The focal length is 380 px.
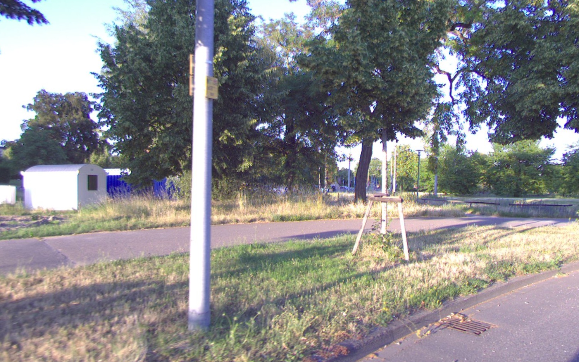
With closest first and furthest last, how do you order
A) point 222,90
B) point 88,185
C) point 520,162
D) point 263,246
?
point 222,90 → point 263,246 → point 88,185 → point 520,162

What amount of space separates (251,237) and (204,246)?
168cm

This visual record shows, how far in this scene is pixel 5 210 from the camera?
18.8 m

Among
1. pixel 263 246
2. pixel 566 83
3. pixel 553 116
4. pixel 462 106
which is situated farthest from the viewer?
pixel 462 106

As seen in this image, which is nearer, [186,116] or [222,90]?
[222,90]

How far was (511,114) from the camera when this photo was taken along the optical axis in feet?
46.6

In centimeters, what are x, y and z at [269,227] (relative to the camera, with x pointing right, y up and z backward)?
(-64, -142, -1217)

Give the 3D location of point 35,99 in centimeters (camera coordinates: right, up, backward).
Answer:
(-4371, 1350, -6664)

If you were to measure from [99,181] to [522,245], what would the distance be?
20343mm

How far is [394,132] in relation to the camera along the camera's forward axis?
7.87 metres

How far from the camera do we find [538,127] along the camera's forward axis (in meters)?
13.2

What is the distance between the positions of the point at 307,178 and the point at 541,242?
18.9 meters

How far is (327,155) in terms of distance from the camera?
26.1 meters

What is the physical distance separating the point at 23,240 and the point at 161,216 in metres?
4.82

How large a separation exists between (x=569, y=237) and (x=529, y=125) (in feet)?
13.3

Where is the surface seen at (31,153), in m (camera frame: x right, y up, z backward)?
(-21.61, 2.23, -32.40)

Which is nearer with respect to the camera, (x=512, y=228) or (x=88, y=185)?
(x=512, y=228)

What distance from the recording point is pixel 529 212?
20.8 m

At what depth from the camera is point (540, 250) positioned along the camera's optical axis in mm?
8343

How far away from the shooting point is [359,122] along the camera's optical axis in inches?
274

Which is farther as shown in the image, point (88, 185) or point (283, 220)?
point (88, 185)

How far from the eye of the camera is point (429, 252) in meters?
8.19

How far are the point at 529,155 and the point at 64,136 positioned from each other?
238 ft
